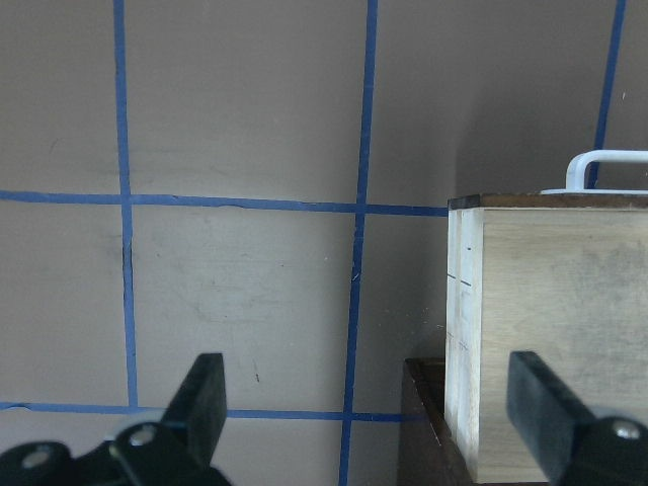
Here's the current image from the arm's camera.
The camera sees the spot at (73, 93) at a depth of 18.0 in.
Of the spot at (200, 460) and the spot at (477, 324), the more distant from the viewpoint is the spot at (477, 324).
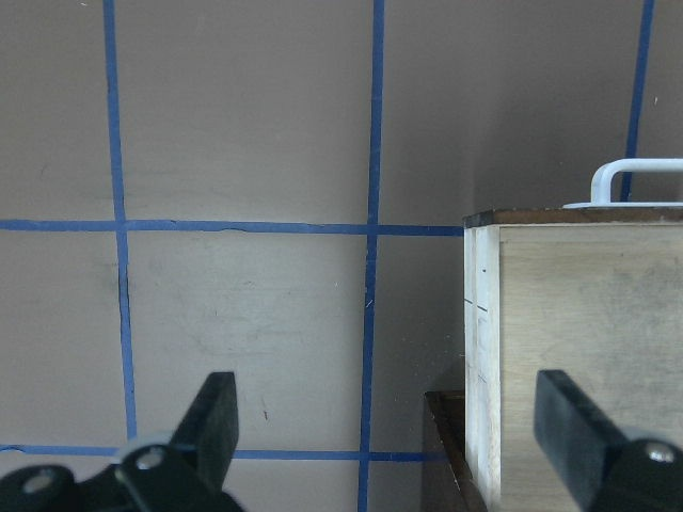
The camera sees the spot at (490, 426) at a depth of 13.4 in.
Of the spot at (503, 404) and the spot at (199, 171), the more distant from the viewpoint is the spot at (199, 171).
